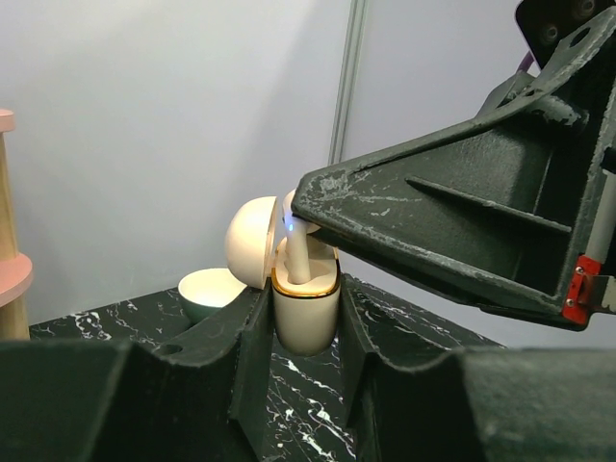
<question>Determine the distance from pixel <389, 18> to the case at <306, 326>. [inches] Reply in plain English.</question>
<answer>Around 38.0 inches.</answer>
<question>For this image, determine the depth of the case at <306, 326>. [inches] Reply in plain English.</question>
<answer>Roughly 4.5 inches from the viewpoint.</answer>
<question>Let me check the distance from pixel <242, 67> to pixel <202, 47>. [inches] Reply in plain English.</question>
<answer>Around 3.8 inches.</answer>
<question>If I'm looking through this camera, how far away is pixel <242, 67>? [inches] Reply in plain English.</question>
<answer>About 30.2 inches.</answer>
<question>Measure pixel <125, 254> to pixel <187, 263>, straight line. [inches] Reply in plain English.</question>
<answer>Looks like 5.5 inches.</answer>
